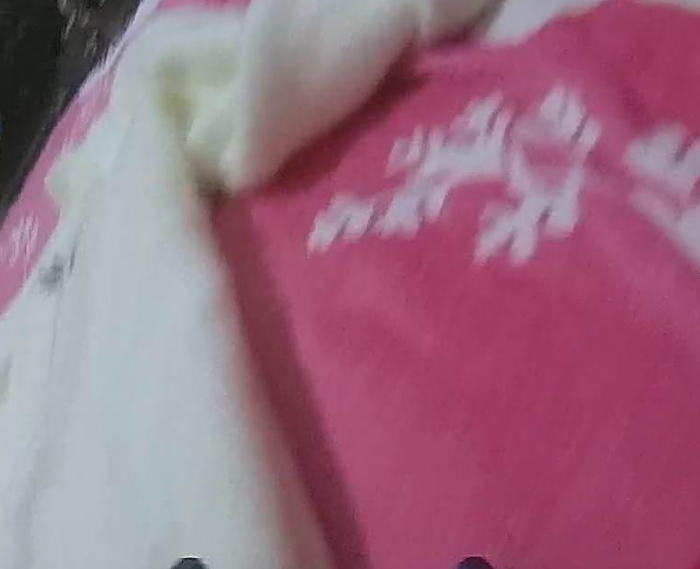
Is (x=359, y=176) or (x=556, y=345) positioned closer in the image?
(x=556, y=345)

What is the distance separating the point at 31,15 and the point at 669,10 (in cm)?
339.8

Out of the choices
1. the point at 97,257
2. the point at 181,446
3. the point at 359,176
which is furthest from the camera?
the point at 97,257

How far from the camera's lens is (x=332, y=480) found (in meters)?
0.215

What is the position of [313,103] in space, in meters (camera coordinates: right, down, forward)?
(-0.016, -0.081, 0.296)

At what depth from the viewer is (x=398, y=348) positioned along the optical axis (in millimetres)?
221

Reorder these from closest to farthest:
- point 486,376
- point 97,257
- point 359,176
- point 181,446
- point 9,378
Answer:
point 486,376 → point 181,446 → point 359,176 → point 97,257 → point 9,378

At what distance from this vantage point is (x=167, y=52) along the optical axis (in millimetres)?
410

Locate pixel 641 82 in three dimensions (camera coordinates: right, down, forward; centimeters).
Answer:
(9.2, -6.8, 19.8)

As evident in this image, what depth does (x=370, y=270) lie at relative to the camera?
0.817ft

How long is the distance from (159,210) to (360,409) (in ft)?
0.493

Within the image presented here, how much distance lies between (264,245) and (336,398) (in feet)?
0.355

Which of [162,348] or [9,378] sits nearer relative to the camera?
[162,348]

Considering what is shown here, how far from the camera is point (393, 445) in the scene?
0.203m

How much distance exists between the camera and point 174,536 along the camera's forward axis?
218 mm

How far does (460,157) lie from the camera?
0.801ft

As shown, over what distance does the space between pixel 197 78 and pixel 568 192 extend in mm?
253

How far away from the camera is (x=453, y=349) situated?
0.670 feet

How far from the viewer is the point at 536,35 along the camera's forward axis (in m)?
0.247

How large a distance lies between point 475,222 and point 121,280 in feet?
0.564

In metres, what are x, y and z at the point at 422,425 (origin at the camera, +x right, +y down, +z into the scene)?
(0.022, 0.042, 0.199)

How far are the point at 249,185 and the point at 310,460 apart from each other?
0.154 metres

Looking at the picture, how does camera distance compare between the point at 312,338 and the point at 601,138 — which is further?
the point at 312,338
